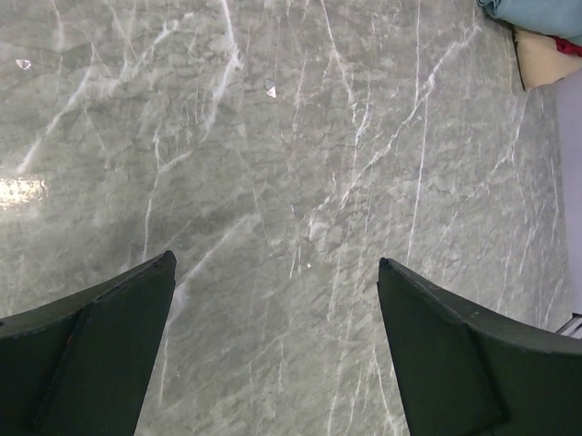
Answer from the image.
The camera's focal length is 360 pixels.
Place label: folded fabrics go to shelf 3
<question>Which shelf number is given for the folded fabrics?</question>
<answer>Shelf 3</answer>
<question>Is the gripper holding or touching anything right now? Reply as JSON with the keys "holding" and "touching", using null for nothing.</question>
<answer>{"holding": null, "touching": null}</answer>
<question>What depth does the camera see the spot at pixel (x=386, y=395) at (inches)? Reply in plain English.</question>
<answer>The depth is 15.6 inches.</answer>
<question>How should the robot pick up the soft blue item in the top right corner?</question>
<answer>Pinch a fold gently and lift slowly.</answer>
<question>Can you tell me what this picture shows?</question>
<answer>Two dark gripper fingers are open above a grey marble-patterned surface with a few tiny pale scraps on it, and some blue, beige and red fabric is partly visible in the top right corner.</answer>
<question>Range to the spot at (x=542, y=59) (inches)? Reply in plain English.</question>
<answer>21.4 inches.</answer>
